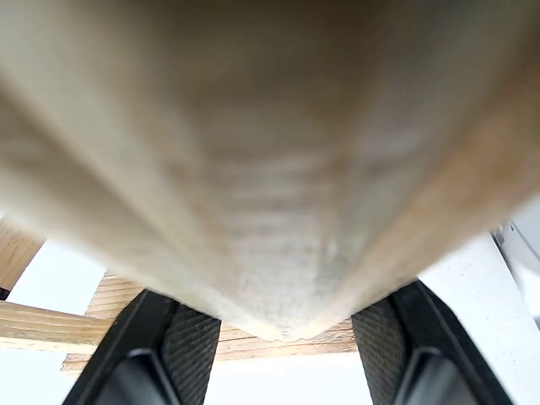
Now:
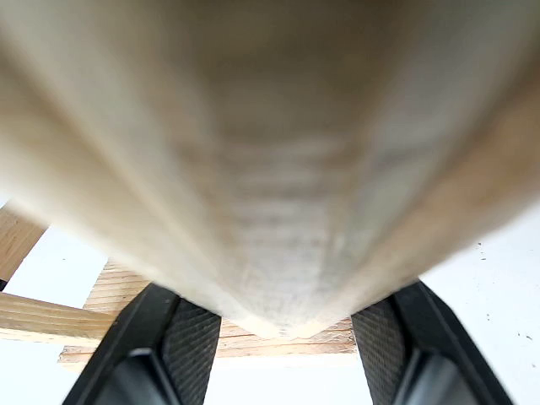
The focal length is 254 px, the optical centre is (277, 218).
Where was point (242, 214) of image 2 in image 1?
moved
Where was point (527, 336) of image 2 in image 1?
hidden
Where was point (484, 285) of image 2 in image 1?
hidden
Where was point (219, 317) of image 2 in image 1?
on the gripper
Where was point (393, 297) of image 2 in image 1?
on the gripper
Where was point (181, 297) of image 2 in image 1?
on the gripper
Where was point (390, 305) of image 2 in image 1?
on the gripper
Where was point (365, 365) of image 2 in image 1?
on the gripper
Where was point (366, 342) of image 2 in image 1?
on the gripper
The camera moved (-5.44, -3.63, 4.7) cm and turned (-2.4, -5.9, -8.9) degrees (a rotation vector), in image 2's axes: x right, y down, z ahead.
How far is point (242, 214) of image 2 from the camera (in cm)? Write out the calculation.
Match in image 1: it moved, so can't triangulate
Depth by eye ≈ 4.6 cm
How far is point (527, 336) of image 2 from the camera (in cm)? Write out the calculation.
Match in image 1: hidden, so can't triangulate
Depth by eye ≈ 18.8 cm
